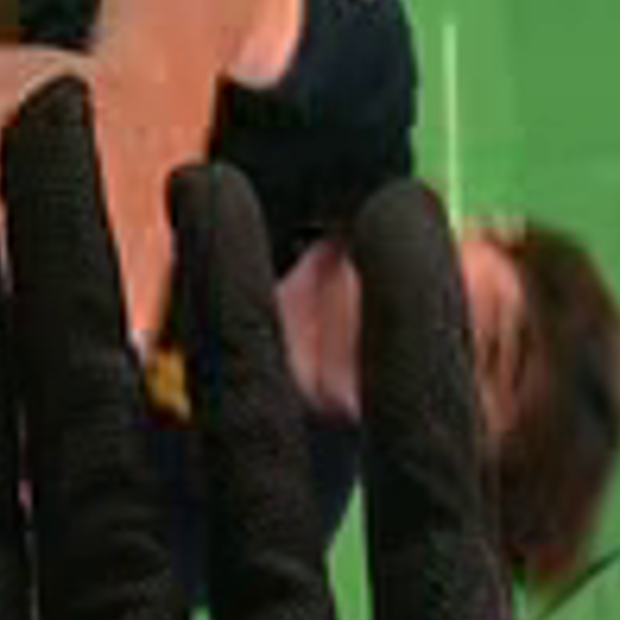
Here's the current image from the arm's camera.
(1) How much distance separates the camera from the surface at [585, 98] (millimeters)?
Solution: 1419 millimeters
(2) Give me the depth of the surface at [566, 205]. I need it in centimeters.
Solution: 141 centimeters
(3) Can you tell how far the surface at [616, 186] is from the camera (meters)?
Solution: 1.41 meters
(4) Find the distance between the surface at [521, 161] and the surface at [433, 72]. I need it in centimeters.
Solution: 19 centimeters
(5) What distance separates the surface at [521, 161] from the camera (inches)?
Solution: 55 inches
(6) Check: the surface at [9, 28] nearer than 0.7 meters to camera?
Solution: yes
